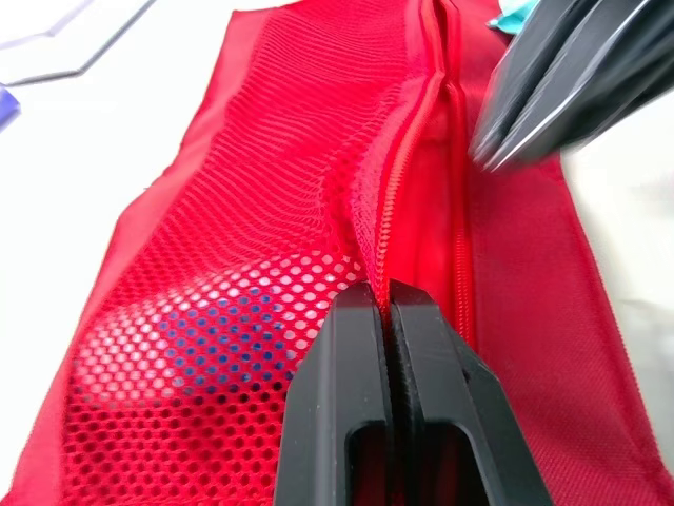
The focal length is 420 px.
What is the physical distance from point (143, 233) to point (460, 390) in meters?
0.14

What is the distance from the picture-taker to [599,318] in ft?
0.37

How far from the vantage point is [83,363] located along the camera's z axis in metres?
0.12

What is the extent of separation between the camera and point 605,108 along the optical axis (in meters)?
0.09

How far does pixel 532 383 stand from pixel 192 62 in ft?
1.01

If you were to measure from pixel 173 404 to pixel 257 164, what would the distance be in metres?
0.10

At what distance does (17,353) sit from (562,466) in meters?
0.20

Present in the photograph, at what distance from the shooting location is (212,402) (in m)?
0.10

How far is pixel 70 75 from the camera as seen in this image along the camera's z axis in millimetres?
370

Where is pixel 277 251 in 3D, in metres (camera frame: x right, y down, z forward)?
(-0.018, -0.001, 0.124)

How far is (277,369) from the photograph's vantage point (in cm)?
10.2

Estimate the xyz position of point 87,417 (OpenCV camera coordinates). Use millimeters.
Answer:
(-68, 44, 112)

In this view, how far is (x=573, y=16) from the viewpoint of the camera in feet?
0.30

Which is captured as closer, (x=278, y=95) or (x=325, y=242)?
(x=325, y=242)

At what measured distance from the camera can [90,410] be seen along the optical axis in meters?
0.11

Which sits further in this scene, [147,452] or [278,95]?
[278,95]

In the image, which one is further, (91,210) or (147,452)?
(91,210)

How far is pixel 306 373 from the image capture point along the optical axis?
0.07 metres

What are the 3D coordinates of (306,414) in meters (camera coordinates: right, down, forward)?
(-0.005, 0.023, 0.060)

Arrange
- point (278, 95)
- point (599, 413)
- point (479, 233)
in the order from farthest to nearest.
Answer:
point (278, 95)
point (479, 233)
point (599, 413)

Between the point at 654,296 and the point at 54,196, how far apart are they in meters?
0.29

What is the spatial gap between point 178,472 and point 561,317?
0.350 feet

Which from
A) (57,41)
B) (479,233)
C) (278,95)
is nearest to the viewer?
(479,233)
